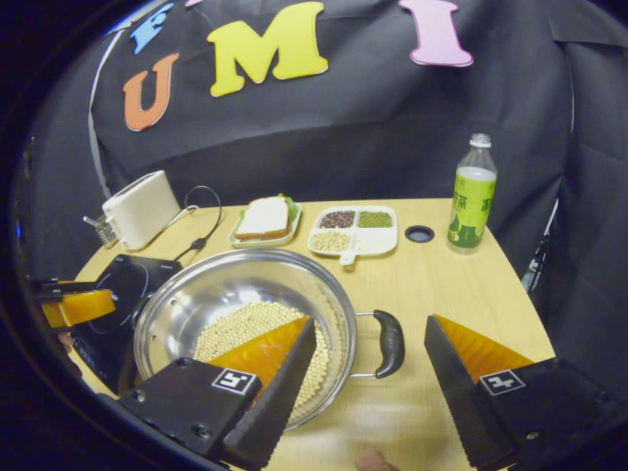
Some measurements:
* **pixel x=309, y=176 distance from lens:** 67.3 centimeters.
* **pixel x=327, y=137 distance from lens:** 59.6 centimeters.
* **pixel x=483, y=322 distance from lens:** 21.7 centimeters.
